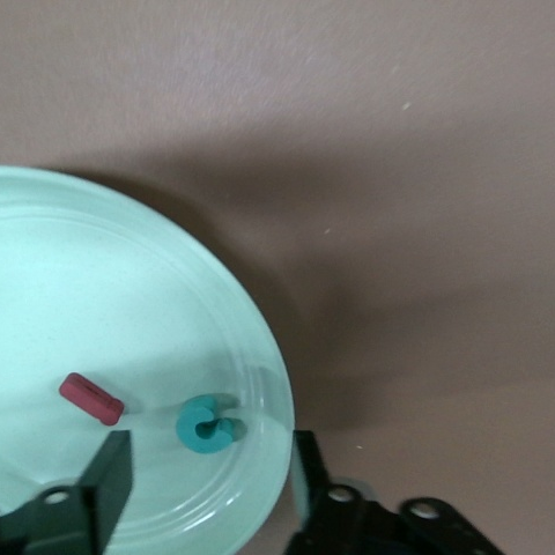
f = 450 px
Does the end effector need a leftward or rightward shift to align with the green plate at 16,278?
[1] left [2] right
1
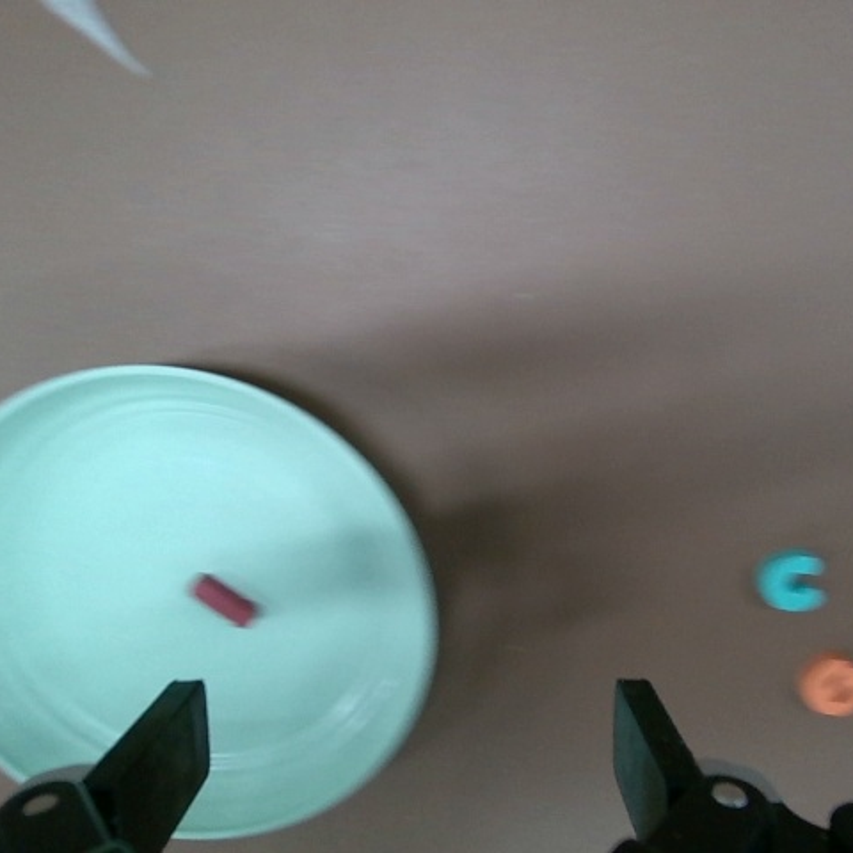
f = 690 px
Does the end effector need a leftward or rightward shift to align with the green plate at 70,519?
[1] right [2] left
2
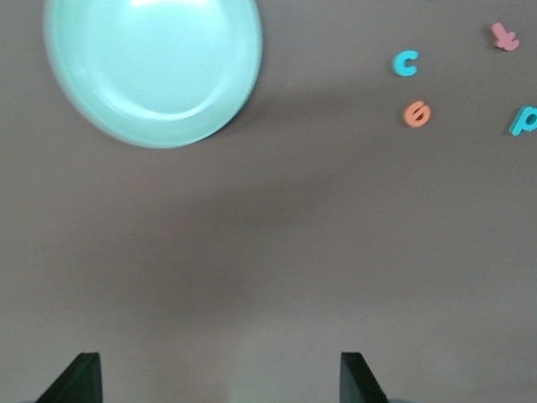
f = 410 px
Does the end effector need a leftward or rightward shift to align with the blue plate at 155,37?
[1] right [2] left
2
